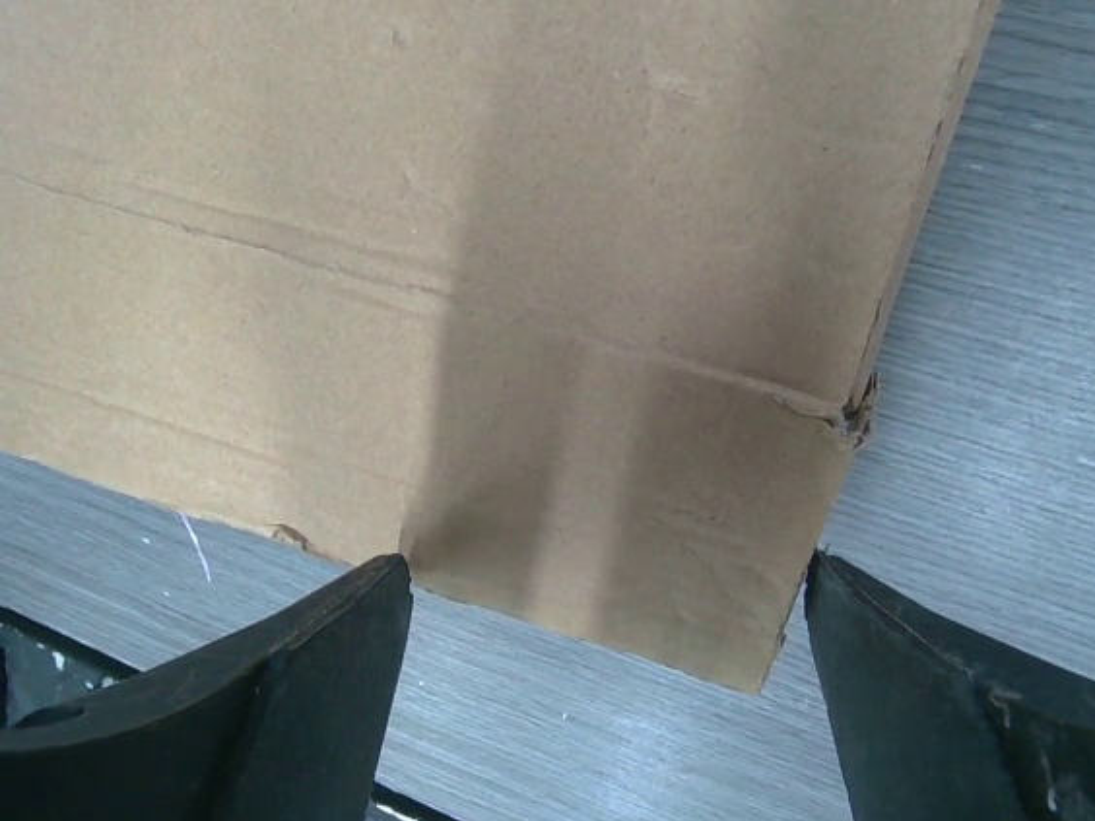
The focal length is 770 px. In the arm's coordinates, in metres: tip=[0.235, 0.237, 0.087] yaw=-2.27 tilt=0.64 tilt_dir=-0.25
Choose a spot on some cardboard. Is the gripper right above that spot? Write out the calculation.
Cardboard: pixel (501, 290)
Going straight down, the gripper lands at: (599, 566)
Offset right in the picture ≈ -0.015 m
Offset up in the picture ≈ 0.053 m
Picture right, in the arm's axes = (cos(yaw), sin(yaw)) = (cos(-2.27), sin(-2.27)) = (-0.644, -0.765)
Picture up, in the arm's axes = (-sin(yaw), cos(yaw)) = (0.765, -0.644)
Move = offset right × picture right + offset up × picture up = -0.015 × (-0.644, -0.765) + 0.053 × (0.765, -0.644) = (0.050, -0.023) m
New position = tip + move = (0.235, 0.237) + (0.050, -0.023) = (0.285, 0.214) m
Length of the move = √(0.050² + (-0.023)²) = 0.055 m
Lined up (within 0.02 m)? 0.055 ≥ 0.02, so no
